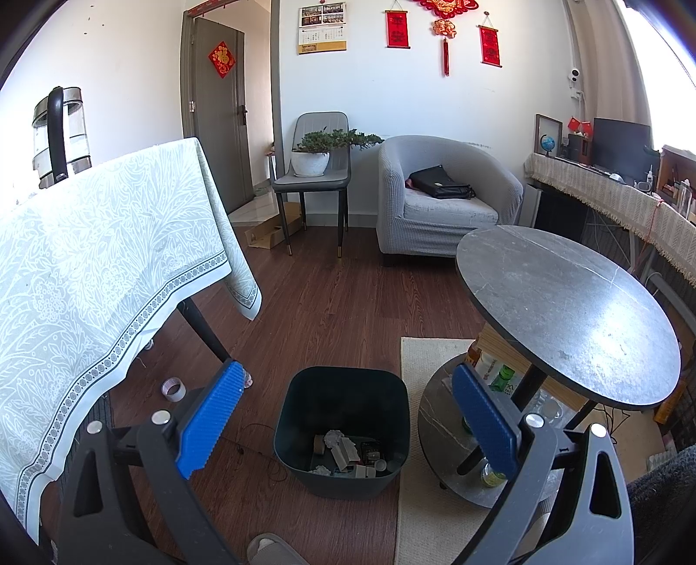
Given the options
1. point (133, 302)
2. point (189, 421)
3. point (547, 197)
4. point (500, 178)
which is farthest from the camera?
point (547, 197)

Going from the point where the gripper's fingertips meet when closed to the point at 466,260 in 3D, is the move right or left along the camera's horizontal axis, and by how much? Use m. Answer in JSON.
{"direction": "right", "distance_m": 0.181}

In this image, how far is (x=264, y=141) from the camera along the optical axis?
269.4 cm

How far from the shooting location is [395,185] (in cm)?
107.5

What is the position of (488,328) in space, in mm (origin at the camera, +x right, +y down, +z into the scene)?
(246, 69, 411)

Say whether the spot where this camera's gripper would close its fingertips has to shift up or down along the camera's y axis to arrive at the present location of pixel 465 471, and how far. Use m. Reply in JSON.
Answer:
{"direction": "down", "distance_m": 0.337}

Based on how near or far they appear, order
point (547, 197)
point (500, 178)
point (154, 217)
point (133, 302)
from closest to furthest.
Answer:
point (133, 302) < point (154, 217) < point (500, 178) < point (547, 197)

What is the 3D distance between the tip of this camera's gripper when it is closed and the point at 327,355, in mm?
796

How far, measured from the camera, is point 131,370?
777 millimetres

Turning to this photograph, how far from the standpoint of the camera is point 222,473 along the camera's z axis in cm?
52.6

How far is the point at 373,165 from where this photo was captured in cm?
159.4

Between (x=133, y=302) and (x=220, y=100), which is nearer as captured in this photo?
(x=133, y=302)

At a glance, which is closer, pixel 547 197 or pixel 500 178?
pixel 500 178

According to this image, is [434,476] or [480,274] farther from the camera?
[434,476]

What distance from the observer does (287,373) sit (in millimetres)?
832

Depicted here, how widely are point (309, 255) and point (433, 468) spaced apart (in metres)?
1.283

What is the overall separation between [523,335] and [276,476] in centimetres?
64.2

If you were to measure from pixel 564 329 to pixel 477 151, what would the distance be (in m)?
1.456

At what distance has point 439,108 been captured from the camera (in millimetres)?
1341

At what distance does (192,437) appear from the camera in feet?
0.212

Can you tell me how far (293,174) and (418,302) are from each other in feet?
3.337

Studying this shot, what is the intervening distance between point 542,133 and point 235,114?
2665 mm

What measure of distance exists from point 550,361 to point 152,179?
1.870 ft

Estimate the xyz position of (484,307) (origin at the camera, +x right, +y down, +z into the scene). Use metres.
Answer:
(0.158, 0.021, 0.276)

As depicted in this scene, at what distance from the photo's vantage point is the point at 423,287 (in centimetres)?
123.3

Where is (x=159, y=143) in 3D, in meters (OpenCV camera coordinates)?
(-1.362, -1.062, 1.385)

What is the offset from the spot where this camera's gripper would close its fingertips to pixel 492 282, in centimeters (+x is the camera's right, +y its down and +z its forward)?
(19.5, -4.3, 18.8)
